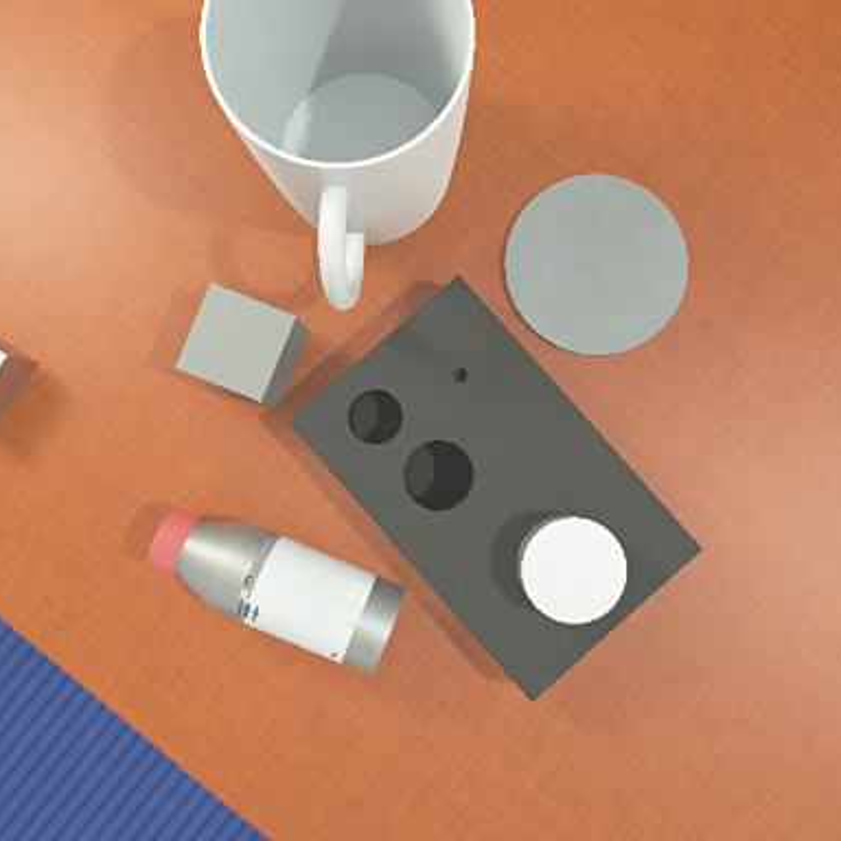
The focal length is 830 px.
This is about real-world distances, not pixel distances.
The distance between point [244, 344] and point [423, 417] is 8.6 cm.
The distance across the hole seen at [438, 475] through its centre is 3.2 cm.
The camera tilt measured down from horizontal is 87 degrees.
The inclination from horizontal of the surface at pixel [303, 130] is 0 degrees.
